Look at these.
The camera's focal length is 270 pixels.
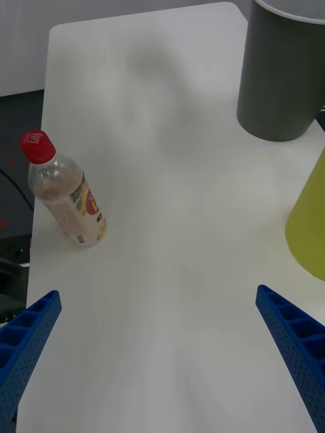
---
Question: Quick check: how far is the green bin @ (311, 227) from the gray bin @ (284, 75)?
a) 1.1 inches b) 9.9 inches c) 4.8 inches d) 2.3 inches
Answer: b)

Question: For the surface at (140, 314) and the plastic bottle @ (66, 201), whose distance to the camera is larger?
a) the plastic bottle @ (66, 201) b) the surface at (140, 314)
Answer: b)

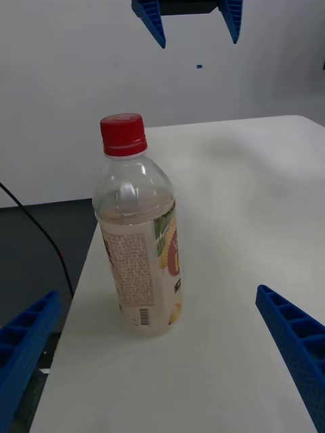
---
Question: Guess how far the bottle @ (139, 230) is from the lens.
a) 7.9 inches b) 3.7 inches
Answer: a)

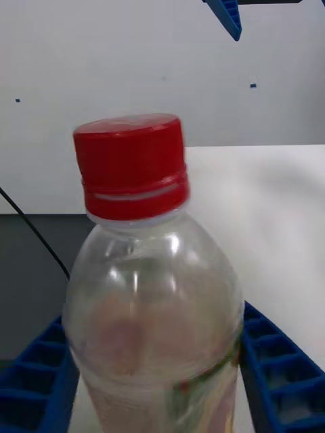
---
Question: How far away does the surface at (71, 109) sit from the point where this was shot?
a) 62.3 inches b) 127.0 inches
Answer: a)

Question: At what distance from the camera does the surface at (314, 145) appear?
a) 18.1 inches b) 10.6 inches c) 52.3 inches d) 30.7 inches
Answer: d)

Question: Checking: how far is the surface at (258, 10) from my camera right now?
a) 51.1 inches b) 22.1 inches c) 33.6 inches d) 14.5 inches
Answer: a)

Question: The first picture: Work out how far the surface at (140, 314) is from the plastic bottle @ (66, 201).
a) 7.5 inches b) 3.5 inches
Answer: a)

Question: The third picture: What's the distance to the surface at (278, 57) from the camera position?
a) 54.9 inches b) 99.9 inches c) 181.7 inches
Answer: a)

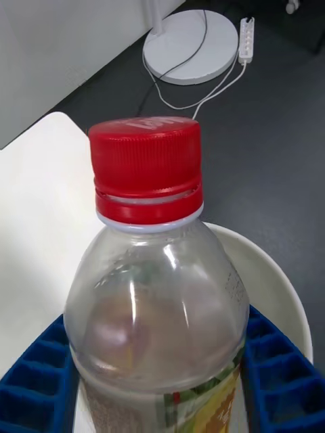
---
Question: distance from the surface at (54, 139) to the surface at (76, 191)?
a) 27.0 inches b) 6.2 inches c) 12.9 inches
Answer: b)

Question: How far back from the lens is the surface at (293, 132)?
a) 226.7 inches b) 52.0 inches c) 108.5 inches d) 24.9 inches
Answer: b)

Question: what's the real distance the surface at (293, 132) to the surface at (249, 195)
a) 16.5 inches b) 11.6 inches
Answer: a)

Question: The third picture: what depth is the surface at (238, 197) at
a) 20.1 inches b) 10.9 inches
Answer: a)

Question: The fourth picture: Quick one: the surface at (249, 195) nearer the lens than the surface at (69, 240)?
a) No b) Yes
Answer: a)

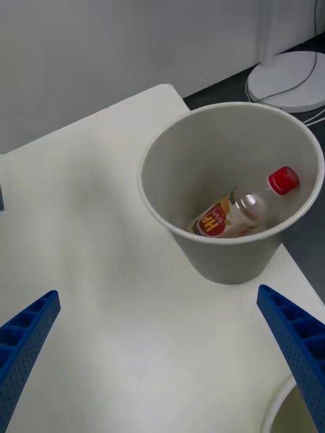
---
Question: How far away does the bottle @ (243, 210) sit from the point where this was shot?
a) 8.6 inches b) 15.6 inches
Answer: b)

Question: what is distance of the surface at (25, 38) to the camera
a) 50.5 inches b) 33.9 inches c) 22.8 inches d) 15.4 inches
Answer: a)

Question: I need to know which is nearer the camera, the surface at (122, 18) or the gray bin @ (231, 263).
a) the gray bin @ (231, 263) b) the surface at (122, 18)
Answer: a)

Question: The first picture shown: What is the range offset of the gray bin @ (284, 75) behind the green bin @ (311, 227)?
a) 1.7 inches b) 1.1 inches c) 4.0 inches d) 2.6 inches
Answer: d)

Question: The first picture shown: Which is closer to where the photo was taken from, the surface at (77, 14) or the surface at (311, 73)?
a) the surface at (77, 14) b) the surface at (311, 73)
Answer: b)

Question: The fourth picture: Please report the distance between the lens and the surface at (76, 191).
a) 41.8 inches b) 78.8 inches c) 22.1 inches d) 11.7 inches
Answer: c)

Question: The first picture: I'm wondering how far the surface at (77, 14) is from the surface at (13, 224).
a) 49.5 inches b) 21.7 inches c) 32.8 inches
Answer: a)

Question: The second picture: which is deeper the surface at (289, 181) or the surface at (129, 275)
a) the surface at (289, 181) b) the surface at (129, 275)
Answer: a)

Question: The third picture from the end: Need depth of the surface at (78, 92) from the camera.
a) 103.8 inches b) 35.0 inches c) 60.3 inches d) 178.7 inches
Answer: c)

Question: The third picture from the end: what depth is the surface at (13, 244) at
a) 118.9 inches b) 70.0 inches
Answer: b)

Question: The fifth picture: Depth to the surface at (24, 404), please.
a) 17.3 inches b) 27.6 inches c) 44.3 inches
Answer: a)

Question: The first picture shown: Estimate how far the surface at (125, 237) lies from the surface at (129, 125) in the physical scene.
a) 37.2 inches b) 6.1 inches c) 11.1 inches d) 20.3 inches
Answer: c)

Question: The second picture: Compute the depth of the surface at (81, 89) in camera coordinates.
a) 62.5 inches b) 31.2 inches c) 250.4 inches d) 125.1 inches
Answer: a)

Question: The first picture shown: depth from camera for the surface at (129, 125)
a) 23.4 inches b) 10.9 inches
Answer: a)

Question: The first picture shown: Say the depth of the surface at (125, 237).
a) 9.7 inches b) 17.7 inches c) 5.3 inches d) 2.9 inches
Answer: b)

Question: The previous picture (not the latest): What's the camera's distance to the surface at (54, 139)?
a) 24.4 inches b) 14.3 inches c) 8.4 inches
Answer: a)

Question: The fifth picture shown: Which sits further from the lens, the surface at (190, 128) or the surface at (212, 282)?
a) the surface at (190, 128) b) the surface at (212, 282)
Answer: b)

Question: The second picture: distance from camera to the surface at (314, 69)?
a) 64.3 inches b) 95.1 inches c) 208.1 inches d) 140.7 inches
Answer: a)

